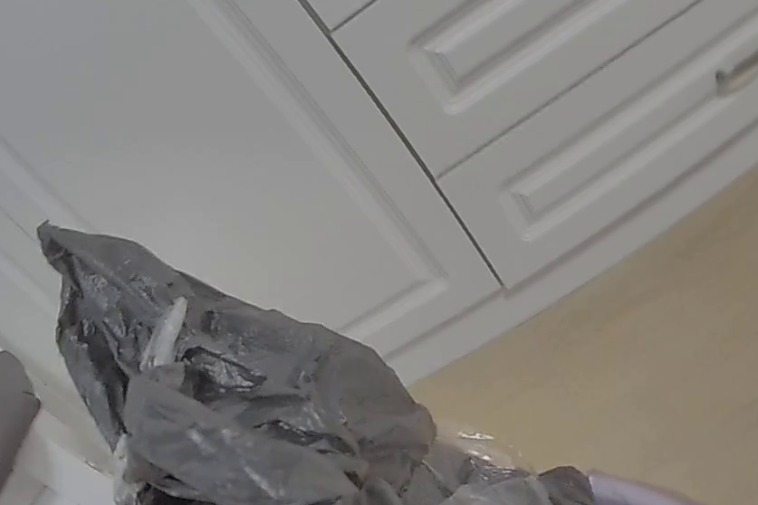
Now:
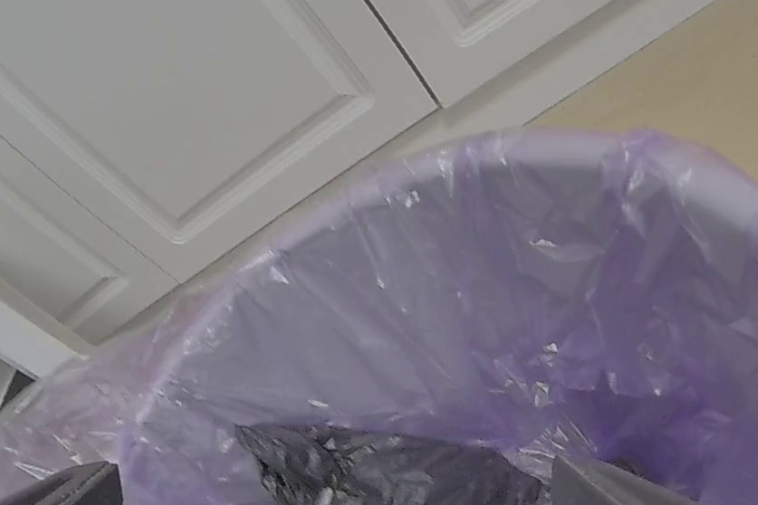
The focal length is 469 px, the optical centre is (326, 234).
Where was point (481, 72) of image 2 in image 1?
[540, 259]
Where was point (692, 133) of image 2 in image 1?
[718, 321]
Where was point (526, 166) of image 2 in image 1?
[625, 504]
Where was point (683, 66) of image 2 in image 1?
[712, 248]
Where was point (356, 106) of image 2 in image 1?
[432, 288]
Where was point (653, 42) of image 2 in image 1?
[686, 218]
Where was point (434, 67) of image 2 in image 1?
[501, 257]
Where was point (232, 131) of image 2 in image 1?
[322, 307]
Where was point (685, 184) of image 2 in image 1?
out of view
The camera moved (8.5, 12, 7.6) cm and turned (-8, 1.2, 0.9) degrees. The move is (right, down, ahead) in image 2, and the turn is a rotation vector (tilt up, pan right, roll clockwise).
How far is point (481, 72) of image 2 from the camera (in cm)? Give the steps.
Same point in image 1: (540, 259)
Lens distortion: too large to triangulate
Depth ≈ 46.6 cm
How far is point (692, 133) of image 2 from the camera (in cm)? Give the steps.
Same point in image 1: (718, 321)
Lens distortion: too large to triangulate
Depth ≈ 35.6 cm
